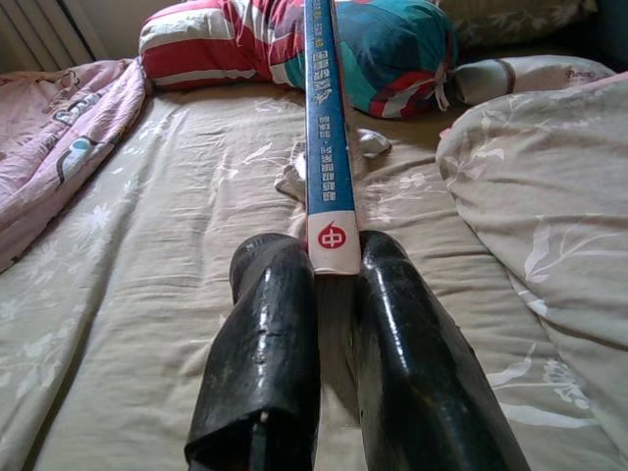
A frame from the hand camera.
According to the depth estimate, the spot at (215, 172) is 29.6 inches from the camera.
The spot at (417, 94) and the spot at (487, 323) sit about 17.8 inches from each other.
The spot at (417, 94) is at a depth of 27.6 inches.
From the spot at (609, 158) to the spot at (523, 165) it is 3.3 inches.
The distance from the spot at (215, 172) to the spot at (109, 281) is 11.1 inches.
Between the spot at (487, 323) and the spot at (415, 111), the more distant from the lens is the spot at (415, 111).
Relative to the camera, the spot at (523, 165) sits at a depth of 18.2 inches.
